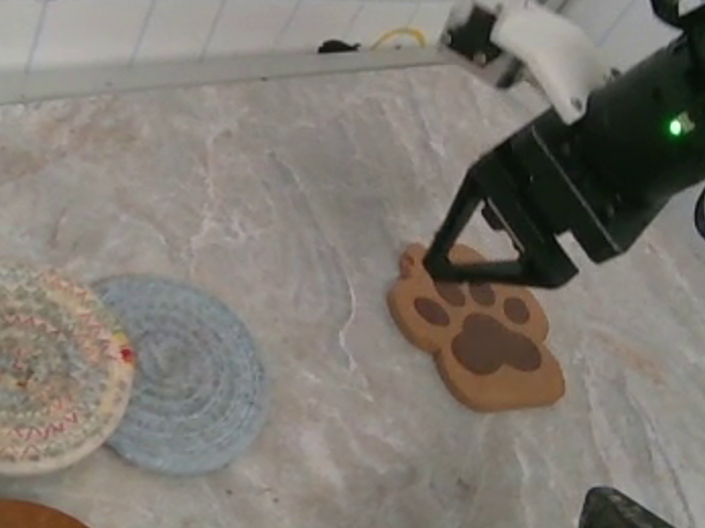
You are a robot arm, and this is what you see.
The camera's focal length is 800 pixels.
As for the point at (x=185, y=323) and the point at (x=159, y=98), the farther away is the point at (x=159, y=98).
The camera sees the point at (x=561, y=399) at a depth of 50 cm.
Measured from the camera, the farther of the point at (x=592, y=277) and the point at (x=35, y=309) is the point at (x=592, y=277).
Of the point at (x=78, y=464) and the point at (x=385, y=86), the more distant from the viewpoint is the point at (x=385, y=86).
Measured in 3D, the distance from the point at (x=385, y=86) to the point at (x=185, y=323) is 33 cm.
